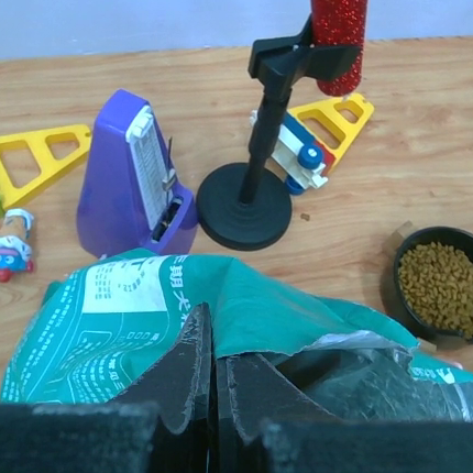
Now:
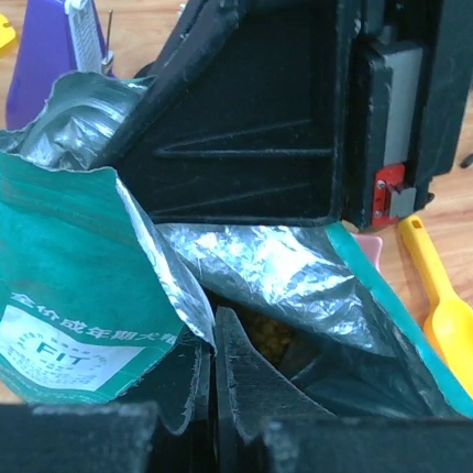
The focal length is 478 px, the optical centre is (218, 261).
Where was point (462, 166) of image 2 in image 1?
out of view
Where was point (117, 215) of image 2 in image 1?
hidden
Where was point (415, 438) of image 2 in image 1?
on the gripper
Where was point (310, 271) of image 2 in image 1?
out of view
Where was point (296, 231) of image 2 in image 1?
out of view
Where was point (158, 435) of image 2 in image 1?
on the gripper
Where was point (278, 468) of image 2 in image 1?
on the gripper
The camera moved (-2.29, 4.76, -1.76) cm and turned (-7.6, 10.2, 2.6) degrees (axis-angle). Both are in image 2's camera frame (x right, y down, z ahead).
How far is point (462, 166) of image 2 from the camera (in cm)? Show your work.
Same point in image 1: out of view, so can't triangulate
Depth ≈ 63.0 cm
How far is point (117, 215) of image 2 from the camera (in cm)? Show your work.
Same point in image 1: hidden, so can't triangulate
Depth ≈ 13.2 cm
